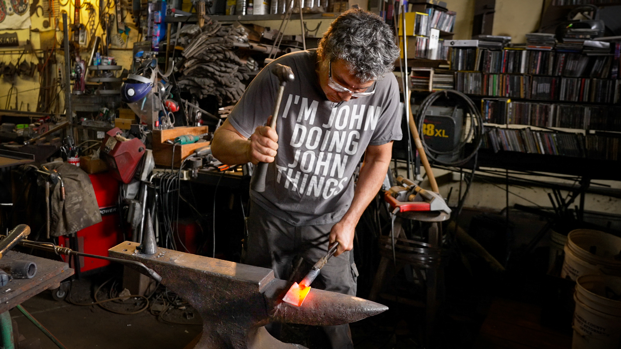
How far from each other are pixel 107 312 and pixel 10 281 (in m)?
1.84

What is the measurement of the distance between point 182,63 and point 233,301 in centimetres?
291

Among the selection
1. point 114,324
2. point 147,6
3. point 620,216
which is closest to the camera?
point 114,324

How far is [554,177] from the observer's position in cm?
306

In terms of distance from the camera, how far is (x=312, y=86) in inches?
57.2

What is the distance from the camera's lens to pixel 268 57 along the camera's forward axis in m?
3.81

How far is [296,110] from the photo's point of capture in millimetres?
1465

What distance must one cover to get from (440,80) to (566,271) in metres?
1.72

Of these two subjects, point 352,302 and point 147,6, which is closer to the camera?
point 352,302

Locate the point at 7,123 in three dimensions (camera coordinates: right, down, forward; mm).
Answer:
(-3931, -665, 5312)

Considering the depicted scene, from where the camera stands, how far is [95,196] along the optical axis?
283 centimetres

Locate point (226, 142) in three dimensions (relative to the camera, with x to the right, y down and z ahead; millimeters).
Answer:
(-275, -105, 1342)

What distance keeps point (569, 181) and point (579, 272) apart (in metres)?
2.50

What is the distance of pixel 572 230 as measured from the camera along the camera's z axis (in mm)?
2537

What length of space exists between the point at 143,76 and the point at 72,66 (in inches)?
142

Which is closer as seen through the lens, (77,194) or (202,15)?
(77,194)

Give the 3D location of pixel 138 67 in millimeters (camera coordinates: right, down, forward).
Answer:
(-1344, -838, 3203)

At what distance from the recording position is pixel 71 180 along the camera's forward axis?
271cm

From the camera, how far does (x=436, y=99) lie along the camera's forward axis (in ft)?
10.7

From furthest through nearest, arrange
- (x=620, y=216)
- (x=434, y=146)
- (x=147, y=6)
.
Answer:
1. (x=147, y=6)
2. (x=620, y=216)
3. (x=434, y=146)

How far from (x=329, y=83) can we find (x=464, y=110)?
7.31 ft

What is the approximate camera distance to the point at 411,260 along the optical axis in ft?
7.63
